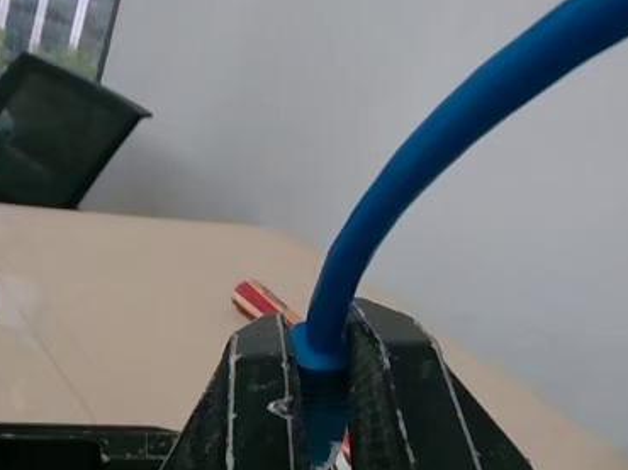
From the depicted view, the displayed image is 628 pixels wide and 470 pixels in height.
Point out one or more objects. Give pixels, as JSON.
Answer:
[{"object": "blue cable", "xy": [482, 87]}]

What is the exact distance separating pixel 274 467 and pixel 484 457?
0.021m

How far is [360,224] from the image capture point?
78 millimetres

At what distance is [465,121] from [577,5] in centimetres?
1.4

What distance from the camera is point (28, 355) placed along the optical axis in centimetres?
41.3

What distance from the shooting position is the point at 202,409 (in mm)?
72

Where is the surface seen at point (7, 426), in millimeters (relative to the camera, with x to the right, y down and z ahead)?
(-58, 36, 120)

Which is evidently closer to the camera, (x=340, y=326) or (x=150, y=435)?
(x=340, y=326)

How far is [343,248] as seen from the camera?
0.264 ft

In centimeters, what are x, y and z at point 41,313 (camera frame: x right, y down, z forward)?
(-20.0, 5.7, 47.3)

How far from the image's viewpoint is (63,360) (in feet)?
1.386

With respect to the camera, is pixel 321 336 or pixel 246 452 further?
pixel 321 336

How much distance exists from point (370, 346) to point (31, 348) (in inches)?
15.62

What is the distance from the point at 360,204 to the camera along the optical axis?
7.8 centimetres

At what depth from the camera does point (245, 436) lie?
0.216 feet

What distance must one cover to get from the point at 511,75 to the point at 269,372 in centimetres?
4.0

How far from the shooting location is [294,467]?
0.063m
